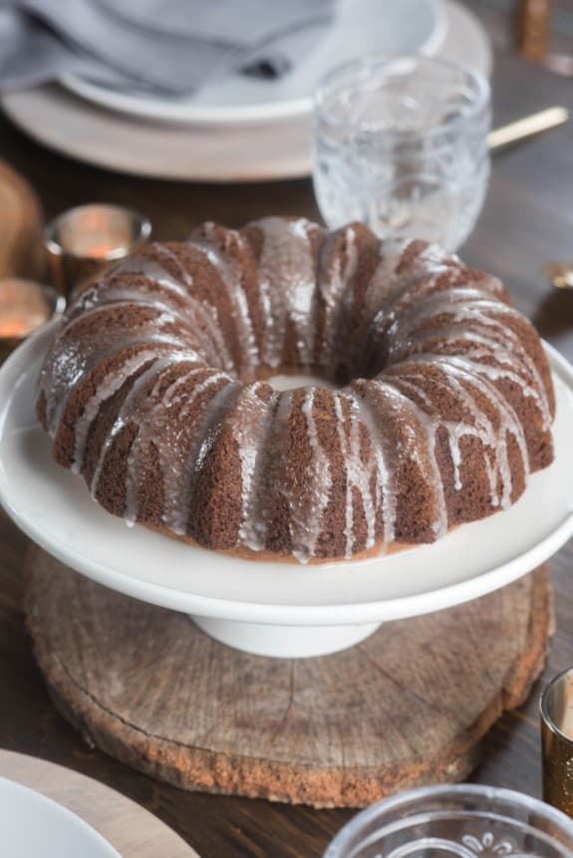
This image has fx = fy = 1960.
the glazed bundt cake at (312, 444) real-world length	8.7 inches
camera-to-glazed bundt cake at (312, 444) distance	32.2 inches
